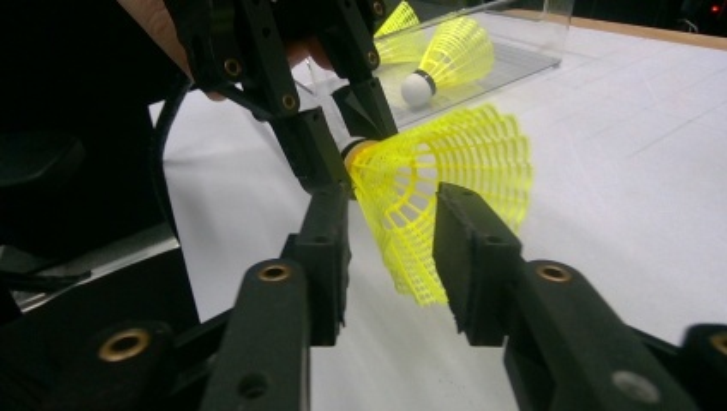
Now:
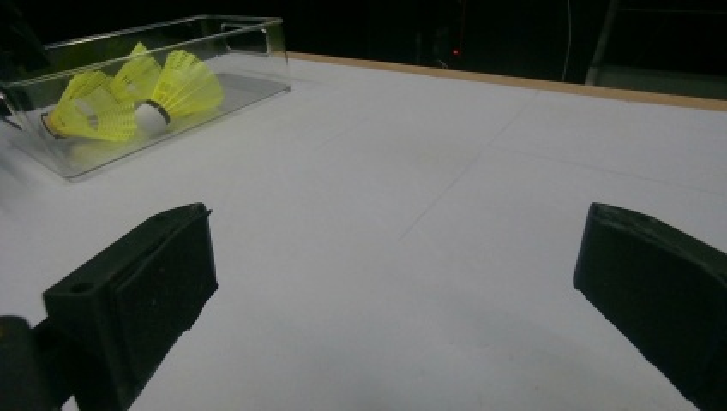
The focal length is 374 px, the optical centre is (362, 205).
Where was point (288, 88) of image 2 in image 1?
[557, 63]
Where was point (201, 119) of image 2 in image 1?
[461, 94]
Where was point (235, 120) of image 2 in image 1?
[498, 99]
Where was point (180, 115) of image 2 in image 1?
[444, 89]
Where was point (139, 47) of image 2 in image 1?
[403, 7]
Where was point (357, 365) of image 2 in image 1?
out of view
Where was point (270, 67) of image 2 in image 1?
[546, 37]
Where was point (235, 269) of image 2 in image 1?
hidden
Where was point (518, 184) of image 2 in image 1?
out of view
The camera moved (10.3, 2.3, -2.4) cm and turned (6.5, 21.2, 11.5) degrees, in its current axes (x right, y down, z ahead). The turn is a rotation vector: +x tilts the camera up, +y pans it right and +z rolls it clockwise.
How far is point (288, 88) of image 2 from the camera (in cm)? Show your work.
Match in image 1: (557, 63)
Lens distortion: small
With the camera's turn undone = (557, 63) rotated by (-6.5, -21.2, -11.5) degrees = (377, 103)
Parallax in x = 377 − 288 = 89 px
Pixels from centre = 377 − 362 = 15 px
Depth = (focal length × move right − pixels from centre × move ahead) / parallax = (374 × 10.3 − 15 × (-2.4)) / 89 = (3852.2 − (-36)) / 89 = 3888.2 / 89 = 43.7 cm
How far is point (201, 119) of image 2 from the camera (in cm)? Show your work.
Match in image 1: (461, 94)
Lens distortion: small
With the camera's turn undone = (461, 94) rotated by (-6.5, -21.2, -11.5) degrees = (301, 138)
Parallax in x = 301 − 201 = 100 px
Pixels from centre = 301 − 362 = -61 px
Depth = (focal length × move right − pixels from centre × move ahead) / parallax = (374 × 10.3 − (-61) × (-2.4)) / 100 = (3852.2 − 146.4) / 100 = 3705.8 / 100 = 37.1 cm
